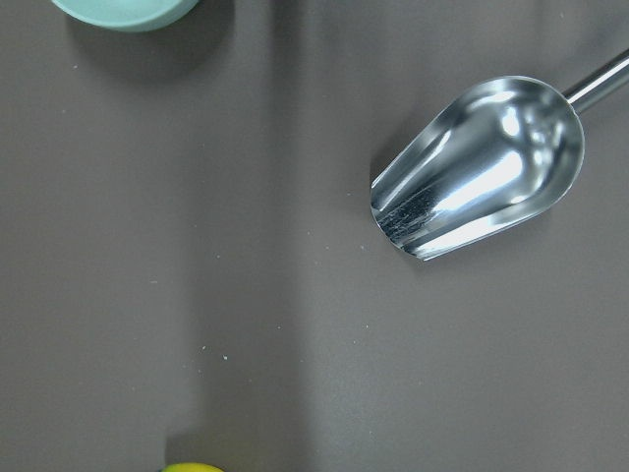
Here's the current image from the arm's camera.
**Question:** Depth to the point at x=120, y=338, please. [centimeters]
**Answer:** Approx. 37.6 cm.

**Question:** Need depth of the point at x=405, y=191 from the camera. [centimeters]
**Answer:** Approx. 33.6 cm.

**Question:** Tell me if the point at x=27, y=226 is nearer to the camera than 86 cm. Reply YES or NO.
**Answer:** YES.

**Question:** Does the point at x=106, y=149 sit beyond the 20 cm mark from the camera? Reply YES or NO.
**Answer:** YES.

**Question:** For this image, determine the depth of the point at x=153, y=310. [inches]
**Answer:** Approx. 14.7 in.

